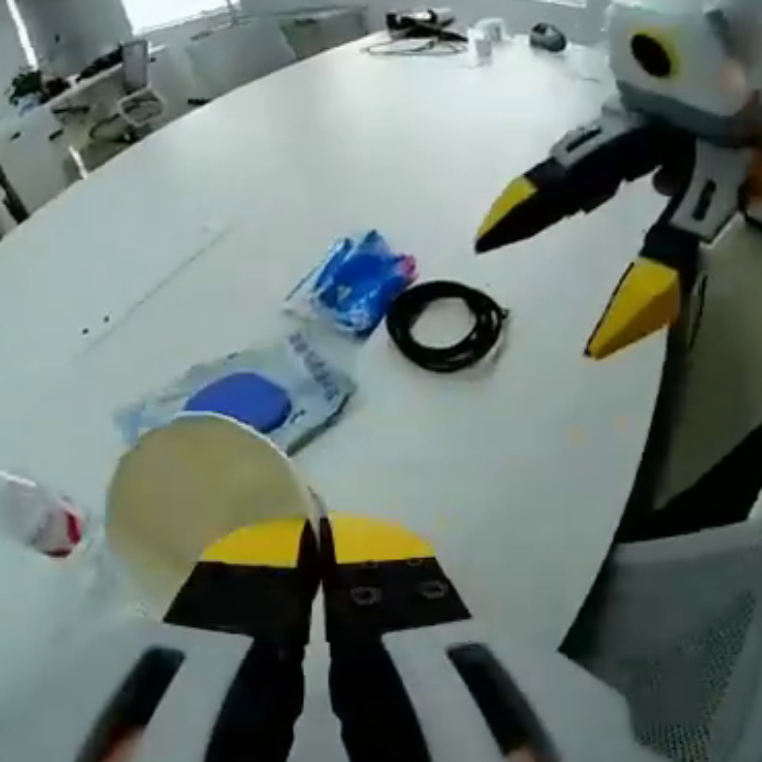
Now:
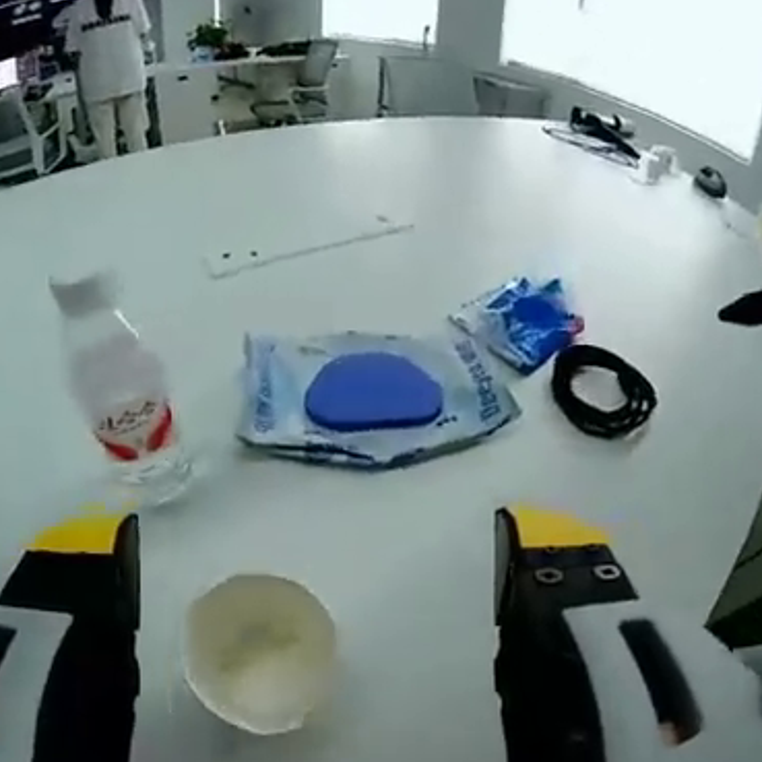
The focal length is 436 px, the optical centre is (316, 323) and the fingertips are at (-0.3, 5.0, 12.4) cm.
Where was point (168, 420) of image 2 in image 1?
[71, 518]
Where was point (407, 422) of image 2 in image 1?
[261, 431]
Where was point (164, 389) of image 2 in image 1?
[54, 501]
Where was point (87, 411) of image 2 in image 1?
[20, 540]
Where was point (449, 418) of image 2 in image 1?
[298, 412]
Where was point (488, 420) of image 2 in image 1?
[332, 401]
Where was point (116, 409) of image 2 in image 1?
[34, 529]
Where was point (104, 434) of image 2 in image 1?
[39, 548]
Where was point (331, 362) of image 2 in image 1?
[188, 402]
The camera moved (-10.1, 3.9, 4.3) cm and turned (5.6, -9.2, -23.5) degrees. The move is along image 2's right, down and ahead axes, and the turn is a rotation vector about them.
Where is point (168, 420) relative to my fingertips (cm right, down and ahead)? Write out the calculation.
Match in image 1: (71, 518)
Lens distortion: too large to triangulate
Depth ≈ 23.1 cm
Right of the camera ≈ -8.3 cm
Down from the camera ≈ 5.5 cm
From the fingertips = (right, down, depth) − fingertips = (-8.3, 5.5, 23.1) − (-0.3, 5.0, 12.4) = (-8.0, 0.5, 10.7) cm
Is that point where the fingertips would close? no
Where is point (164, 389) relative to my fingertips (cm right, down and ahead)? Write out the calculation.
Match in image 1: (54, 501)
Lens distortion: too large to triangulate
Depth ≈ 22.4 cm
Right of the camera ≈ -8.2 cm
Down from the camera ≈ 3.6 cm
From the fingertips = (right, down, depth) − fingertips = (-8.2, 3.6, 22.4) − (-0.3, 5.0, 12.4) = (-7.9, -1.4, 10.0) cm
Is that point where the fingertips would close? no
